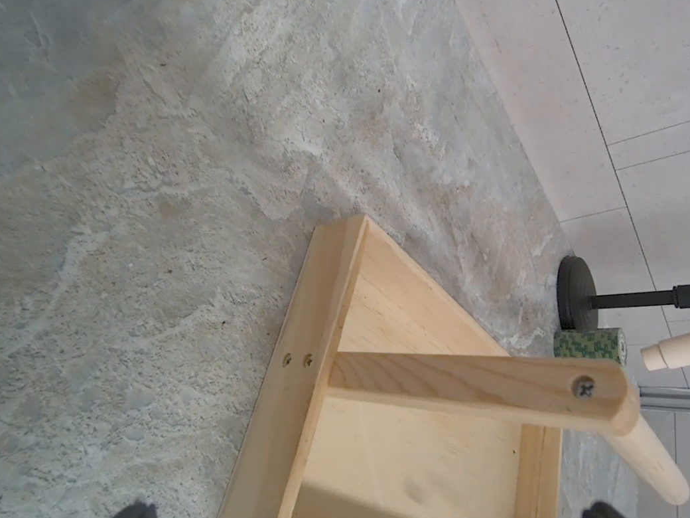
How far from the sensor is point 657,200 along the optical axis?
52.7cm

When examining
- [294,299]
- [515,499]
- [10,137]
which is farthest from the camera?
[515,499]

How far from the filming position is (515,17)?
0.456 m

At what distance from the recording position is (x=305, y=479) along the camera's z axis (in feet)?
0.731

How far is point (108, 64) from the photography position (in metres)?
0.181

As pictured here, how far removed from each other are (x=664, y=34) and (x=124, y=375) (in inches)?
20.28

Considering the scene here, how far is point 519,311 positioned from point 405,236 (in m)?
0.190

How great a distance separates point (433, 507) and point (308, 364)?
166 millimetres

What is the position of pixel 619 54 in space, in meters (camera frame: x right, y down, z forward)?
(0.278, -0.192, 0.439)

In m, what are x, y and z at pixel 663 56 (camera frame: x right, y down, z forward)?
(0.314, -0.186, 0.424)

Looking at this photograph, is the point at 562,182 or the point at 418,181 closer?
the point at 418,181

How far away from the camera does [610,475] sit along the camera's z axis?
0.584m

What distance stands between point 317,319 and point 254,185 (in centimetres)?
7.0

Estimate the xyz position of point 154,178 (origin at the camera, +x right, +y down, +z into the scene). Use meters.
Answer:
(-0.078, -0.031, 0.188)

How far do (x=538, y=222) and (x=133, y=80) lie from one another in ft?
1.420

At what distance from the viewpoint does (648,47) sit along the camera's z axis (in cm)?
42.5

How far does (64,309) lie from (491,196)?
0.353 m

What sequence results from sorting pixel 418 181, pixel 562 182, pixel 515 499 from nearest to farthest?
pixel 418 181 → pixel 515 499 → pixel 562 182

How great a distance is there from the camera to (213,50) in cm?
21.6

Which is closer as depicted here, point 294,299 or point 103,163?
point 103,163

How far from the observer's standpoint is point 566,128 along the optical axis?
0.512 m

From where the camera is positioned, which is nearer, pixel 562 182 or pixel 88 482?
pixel 88 482

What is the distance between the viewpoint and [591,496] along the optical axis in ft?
1.700
